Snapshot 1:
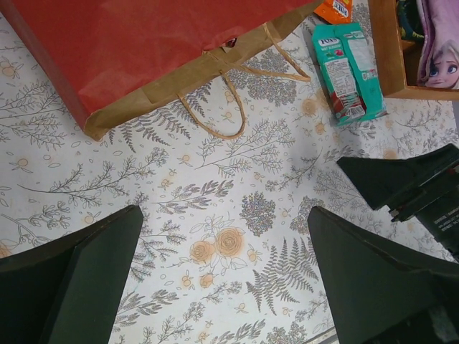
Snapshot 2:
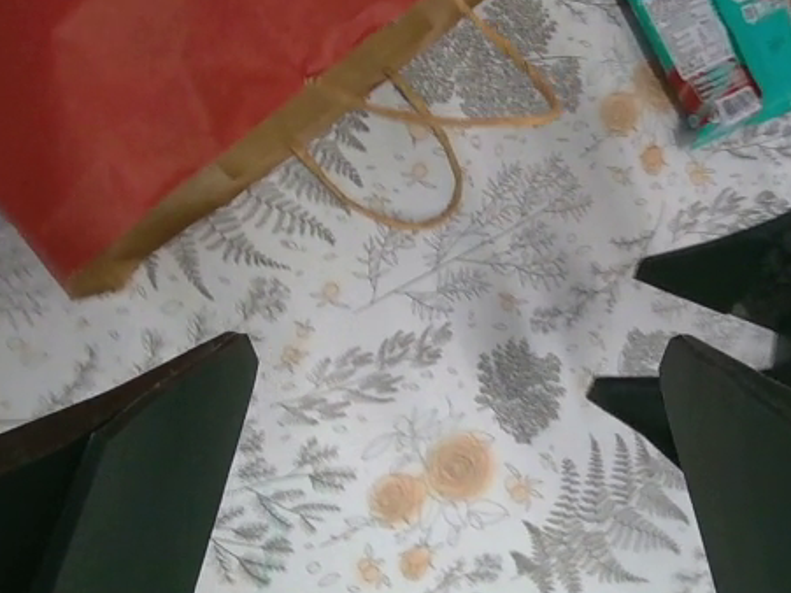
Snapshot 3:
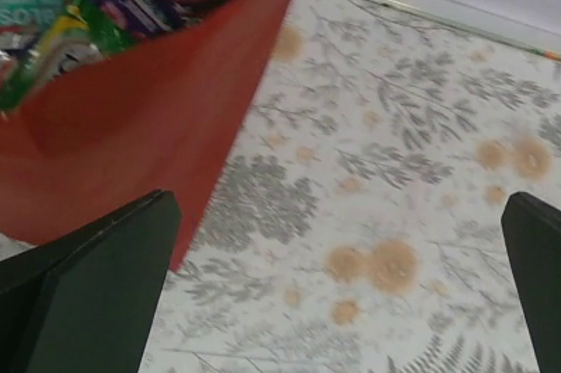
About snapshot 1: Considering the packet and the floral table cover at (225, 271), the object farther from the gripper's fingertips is the packet.
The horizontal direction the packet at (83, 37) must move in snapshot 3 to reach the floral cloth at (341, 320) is right.
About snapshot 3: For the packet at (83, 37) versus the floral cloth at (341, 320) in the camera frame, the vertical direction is up.
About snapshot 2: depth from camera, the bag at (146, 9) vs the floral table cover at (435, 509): closer
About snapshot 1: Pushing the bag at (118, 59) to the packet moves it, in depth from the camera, farther
